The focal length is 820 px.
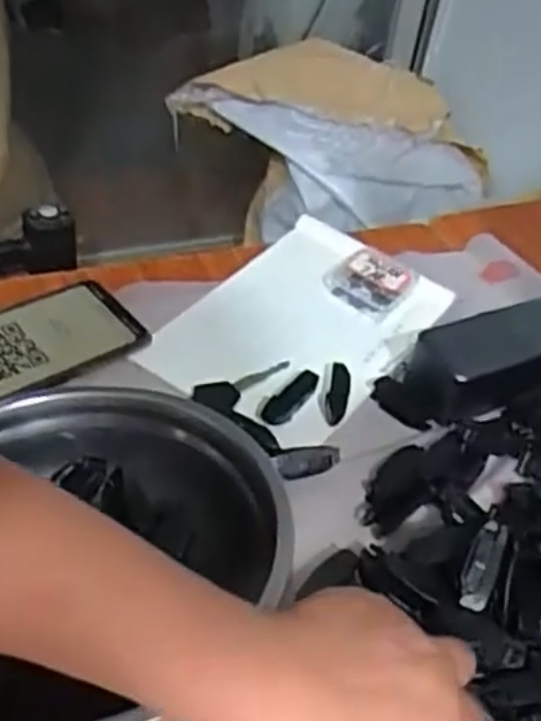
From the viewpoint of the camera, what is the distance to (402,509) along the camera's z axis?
19.02 inches

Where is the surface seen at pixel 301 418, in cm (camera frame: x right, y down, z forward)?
(2.1, 3.8, 53.4)

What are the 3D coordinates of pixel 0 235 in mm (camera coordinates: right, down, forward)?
(-451, -208, 1429)

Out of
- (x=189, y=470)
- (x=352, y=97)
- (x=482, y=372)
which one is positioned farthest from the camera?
(x=352, y=97)

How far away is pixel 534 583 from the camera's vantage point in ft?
1.387

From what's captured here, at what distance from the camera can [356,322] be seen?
61.3 centimetres

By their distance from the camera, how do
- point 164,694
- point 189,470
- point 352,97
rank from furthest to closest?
point 352,97 → point 189,470 → point 164,694

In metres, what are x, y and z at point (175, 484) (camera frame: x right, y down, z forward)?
(-0.052, 0.069, 0.458)

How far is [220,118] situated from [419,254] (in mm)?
665

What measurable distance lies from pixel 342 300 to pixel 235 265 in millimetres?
89

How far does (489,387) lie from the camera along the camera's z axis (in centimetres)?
54.1

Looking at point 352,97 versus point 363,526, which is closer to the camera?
point 363,526

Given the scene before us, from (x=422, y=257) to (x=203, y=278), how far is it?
19.4cm

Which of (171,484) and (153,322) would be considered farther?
(153,322)

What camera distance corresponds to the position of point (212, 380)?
1.810ft

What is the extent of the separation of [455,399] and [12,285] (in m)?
0.324

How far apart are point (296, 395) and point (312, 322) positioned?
0.272 feet

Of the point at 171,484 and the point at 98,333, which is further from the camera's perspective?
the point at 98,333

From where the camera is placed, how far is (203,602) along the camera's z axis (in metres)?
0.291

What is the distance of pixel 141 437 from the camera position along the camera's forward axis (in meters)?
0.467

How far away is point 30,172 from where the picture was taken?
144.1 centimetres

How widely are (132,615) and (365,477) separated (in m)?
0.254

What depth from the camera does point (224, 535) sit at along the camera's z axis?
44.3 cm
